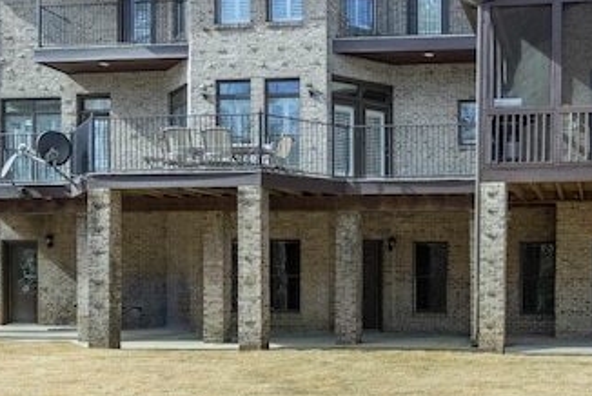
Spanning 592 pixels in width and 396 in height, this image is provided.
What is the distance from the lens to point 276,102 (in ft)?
63.9

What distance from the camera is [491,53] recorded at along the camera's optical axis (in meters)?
16.0

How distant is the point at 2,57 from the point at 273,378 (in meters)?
13.1

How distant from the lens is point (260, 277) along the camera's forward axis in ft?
52.8

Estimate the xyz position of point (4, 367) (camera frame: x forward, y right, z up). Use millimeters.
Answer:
(14520, -4473, -2607)

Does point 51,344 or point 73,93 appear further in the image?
point 73,93

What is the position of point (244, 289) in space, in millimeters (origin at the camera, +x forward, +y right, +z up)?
(16135, -894, -1595)

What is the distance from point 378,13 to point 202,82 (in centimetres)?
409

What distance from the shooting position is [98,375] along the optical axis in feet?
44.3

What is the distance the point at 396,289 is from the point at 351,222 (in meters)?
3.03

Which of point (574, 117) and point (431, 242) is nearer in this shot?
point (574, 117)

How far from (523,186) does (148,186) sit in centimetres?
673

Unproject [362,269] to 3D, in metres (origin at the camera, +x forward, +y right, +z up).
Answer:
(20.05, 1.45, -1.57)

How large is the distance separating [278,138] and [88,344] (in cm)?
544

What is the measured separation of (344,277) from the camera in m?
17.8

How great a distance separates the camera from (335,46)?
19121 millimetres

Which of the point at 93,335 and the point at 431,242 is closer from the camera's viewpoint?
the point at 93,335

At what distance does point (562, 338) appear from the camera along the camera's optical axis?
18561mm

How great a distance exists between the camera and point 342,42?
1908cm

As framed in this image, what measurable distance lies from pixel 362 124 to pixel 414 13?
2689 mm

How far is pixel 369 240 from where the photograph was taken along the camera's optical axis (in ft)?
67.2
